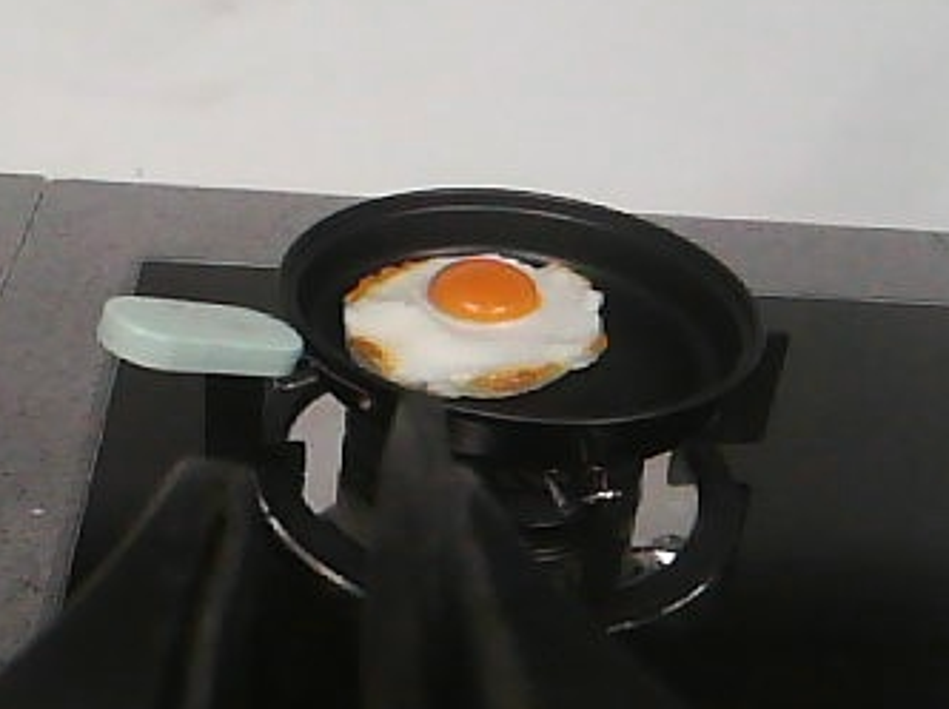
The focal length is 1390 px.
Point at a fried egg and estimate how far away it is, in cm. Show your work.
Location: (454, 323)
Opposite edges: (346, 326), (599, 326)
Span in the image = 599 - 346 = 253 px
True span ≈ 9.1 cm
Distance from the camera = focal length * true span / span in the image = 1390 * 9.1 / 253 = 50.0 cm
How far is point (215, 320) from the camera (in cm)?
40.9
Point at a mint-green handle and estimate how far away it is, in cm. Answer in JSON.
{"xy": [155, 331], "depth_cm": 38.5}
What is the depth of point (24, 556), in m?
0.48
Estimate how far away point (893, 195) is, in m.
0.79
